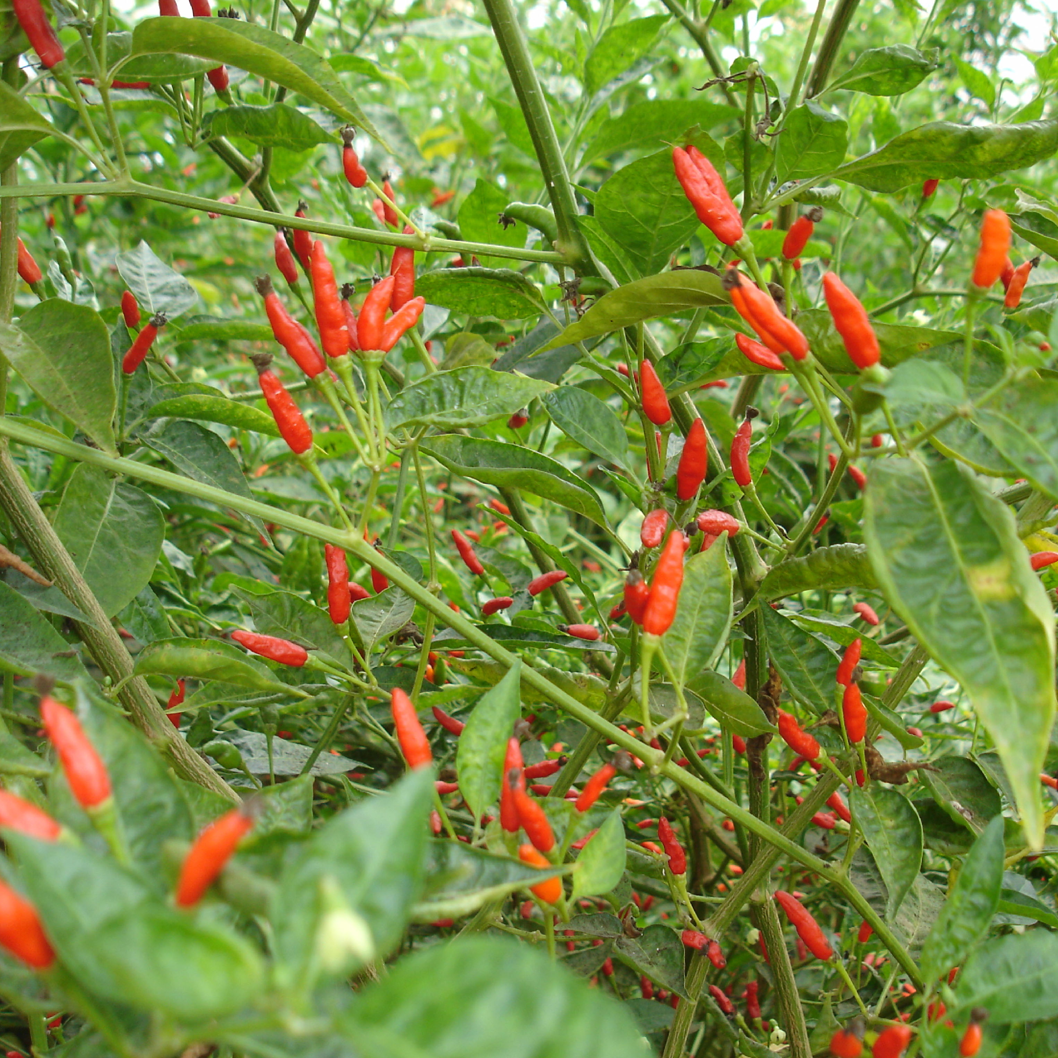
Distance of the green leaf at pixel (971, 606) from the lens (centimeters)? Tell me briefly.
Estimated at 26.4cm.
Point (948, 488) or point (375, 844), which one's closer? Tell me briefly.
Point (375, 844) sits closer.
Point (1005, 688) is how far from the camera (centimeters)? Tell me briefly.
Its depth is about 25.4cm.
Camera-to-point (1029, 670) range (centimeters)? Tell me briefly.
It's 25.6cm away.
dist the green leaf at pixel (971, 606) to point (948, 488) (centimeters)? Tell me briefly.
Around 3.1cm, point to point.
